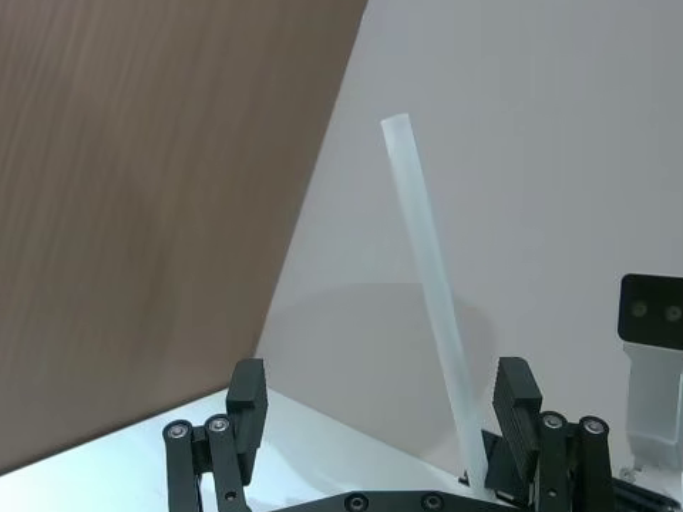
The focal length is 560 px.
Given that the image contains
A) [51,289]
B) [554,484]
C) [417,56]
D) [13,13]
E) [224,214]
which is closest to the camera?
[554,484]

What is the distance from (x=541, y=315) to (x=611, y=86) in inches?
11.97

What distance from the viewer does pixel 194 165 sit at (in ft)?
1.891

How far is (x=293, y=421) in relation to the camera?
777 millimetres

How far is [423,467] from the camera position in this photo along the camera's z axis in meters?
0.769

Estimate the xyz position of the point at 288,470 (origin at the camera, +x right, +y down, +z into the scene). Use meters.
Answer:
(-0.061, 0.247, 0.645)

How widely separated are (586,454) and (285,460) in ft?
1.859

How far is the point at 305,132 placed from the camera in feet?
2.510

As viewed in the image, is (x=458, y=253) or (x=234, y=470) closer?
(x=234, y=470)

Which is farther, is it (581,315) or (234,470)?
(581,315)

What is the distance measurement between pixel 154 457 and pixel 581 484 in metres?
0.528

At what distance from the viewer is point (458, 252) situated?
0.762 metres

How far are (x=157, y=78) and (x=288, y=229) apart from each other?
0.359 metres

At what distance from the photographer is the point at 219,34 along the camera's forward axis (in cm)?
54.2

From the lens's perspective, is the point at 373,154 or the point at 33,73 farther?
the point at 373,154

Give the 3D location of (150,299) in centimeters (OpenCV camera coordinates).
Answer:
(-19.8, 4.5, 58.7)

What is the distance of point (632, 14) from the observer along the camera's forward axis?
0.679 m

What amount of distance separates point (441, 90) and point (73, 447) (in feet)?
2.013

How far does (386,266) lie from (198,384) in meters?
0.300

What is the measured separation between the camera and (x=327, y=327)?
2.713 ft

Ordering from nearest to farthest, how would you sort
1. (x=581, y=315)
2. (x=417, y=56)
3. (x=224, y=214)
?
(x=224, y=214) → (x=581, y=315) → (x=417, y=56)

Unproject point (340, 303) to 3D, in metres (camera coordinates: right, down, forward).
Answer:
(0.000, 0.070, 0.819)

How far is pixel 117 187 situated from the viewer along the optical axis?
49.2cm
